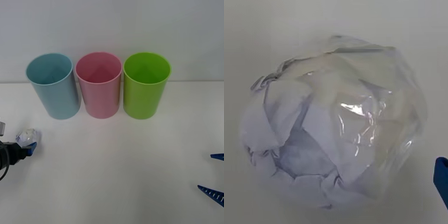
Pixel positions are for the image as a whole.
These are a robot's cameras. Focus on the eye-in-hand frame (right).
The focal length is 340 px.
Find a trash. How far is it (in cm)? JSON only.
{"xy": [334, 120], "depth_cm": 11.9}
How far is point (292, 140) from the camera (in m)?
0.121
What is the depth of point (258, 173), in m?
0.136
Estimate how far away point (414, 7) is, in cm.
21.8
